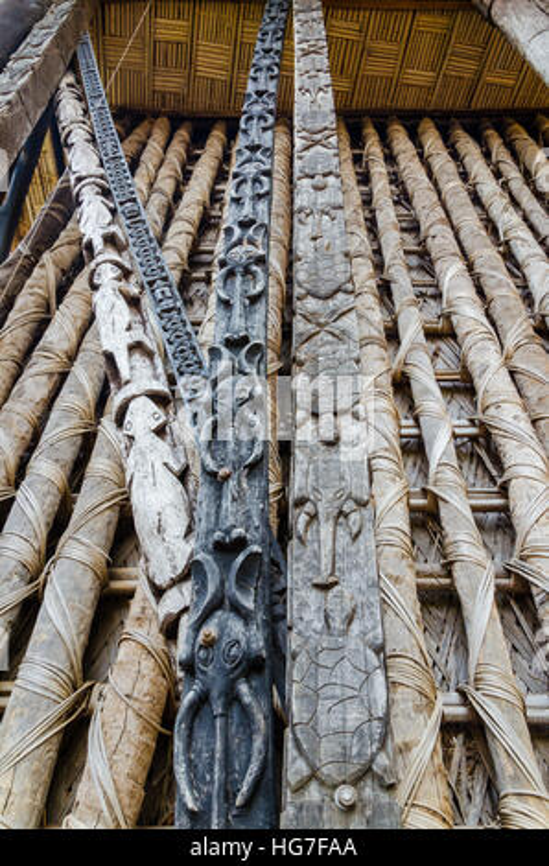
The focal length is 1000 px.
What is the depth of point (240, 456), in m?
2.197
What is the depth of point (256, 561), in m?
2.040
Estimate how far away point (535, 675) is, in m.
2.704
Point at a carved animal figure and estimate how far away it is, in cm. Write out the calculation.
Location: (221, 677)
Endpoints: (214, 828), (247, 548)
Size in pixels = sqrt((247 - 214)^2 + (828 - 548)^2) = 282 px
Actual size ≈ 55.0 cm
Depth = focal length * actual size / size in pixels = 1000 * 55.0 / 282 = 195.0 cm
